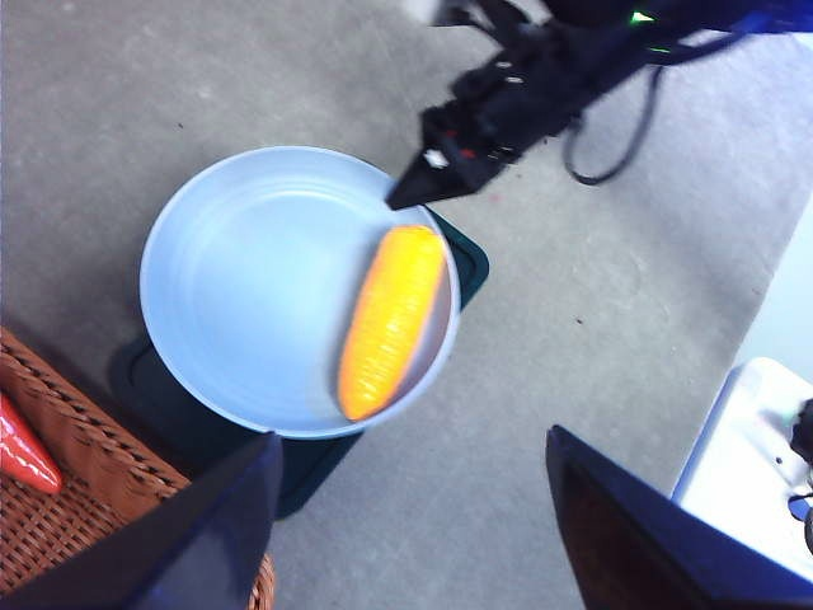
The forward distance from the fingertips along the tool axis to the corn at pixel 396,298 is 28 cm.
Pointing the TCP at the brown wicker basket at pixel 117,479 means moving it in the image down.
Moving straight along its axis, the tool tip reaches the level of the light-blue plate at pixel 261,248 after 32 cm.
To line up with the brown wicker basket at pixel 117,479, the gripper must shift left.
Measured along the approach axis, the fingertips are short of the brown wicker basket at pixel 117,479 by 18 cm.
Measured sideways from the fingers, the position of the light-blue plate at pixel 261,248 is 12 cm to the left.
